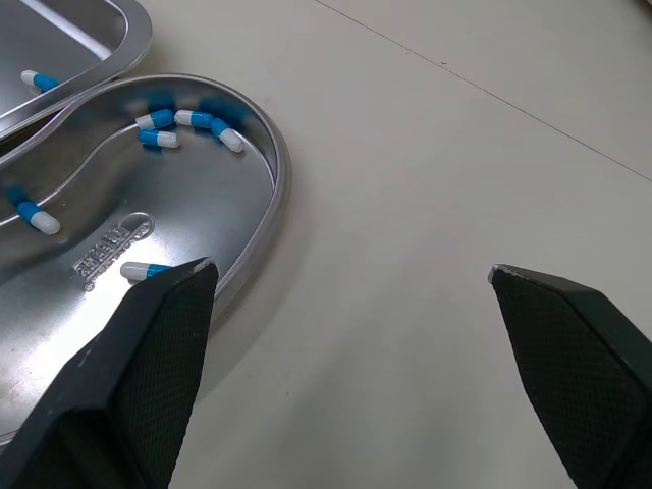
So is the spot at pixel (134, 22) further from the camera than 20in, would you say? No
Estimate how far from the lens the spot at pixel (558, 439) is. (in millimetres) 75mm
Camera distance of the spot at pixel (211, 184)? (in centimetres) 19cm
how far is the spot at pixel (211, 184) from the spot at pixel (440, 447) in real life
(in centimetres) 15cm
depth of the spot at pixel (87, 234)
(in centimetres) 17cm
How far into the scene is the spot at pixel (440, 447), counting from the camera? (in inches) 5in
